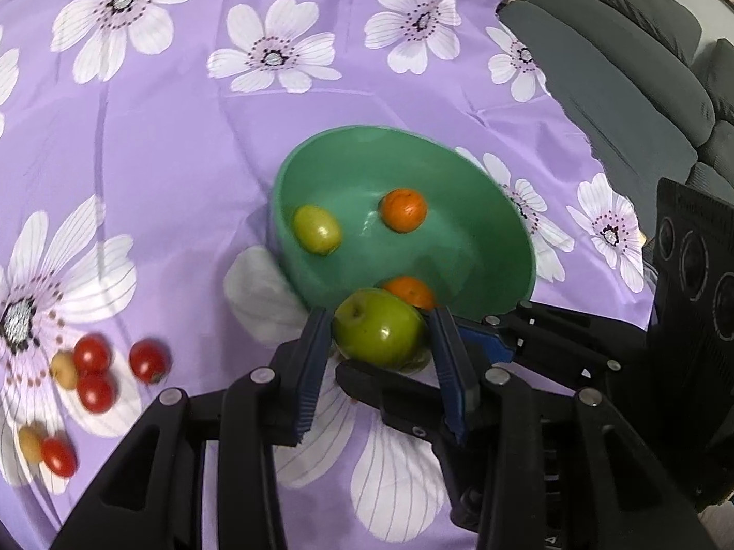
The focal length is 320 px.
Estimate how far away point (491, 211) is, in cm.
28.9
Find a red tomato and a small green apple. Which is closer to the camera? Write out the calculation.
Red tomato: at (149, 359), depth ≈ 14.7 cm
Small green apple: at (378, 329), depth ≈ 11.1 cm
Depths: 11.1 < 14.7
Closer to the camera: small green apple
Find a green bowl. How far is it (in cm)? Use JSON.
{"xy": [470, 249], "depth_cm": 31.0}
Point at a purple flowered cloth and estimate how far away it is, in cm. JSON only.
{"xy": [143, 91], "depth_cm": 31.1}
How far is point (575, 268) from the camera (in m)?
0.410
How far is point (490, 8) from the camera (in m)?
0.616
